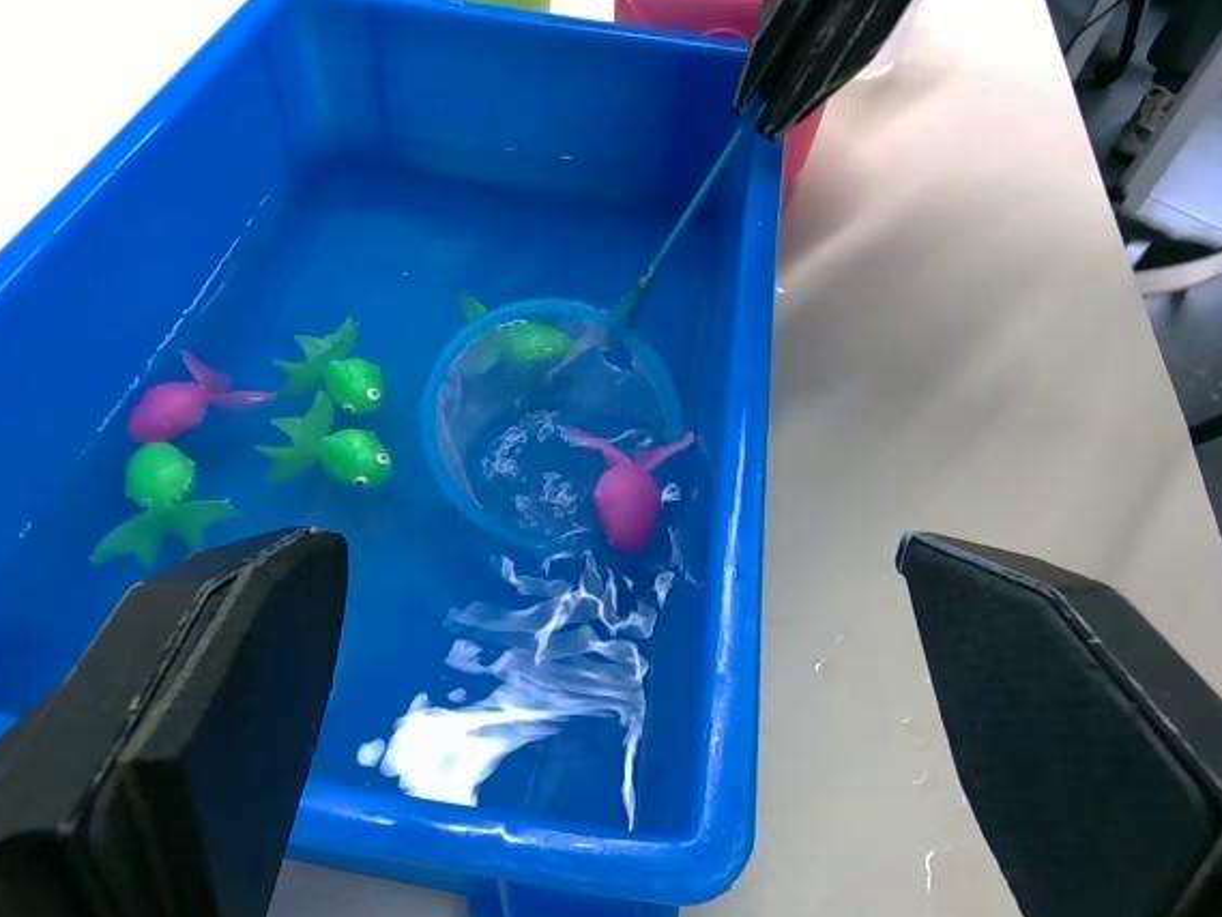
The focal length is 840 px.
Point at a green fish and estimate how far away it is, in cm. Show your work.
Pixel: (162, 477)
Edges: (94, 563), (194, 475)
Span in pixels = sqrt((194 - 94)**2 + (563 - 475)**2) = 133 px
Physical span ~ 3.3 cm
Depth = focal length * physical span / span in pixels = 840 * 3.3 / 133 = 20.8 cm
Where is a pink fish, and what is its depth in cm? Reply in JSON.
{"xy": [170, 409], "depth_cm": 23.9}
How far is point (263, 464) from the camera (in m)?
0.249
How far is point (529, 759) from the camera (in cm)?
20.3
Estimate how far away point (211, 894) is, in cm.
6.3
